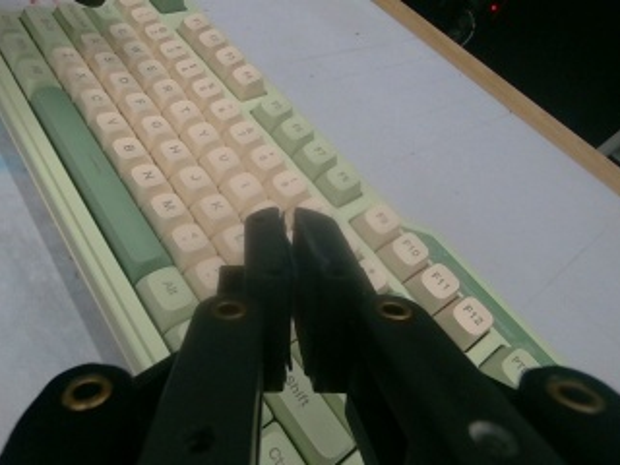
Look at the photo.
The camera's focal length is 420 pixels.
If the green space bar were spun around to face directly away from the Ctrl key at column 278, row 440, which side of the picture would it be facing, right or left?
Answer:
left
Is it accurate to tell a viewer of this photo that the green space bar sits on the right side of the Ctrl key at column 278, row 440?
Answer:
no
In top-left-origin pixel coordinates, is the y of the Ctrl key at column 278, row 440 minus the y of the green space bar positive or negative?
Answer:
positive
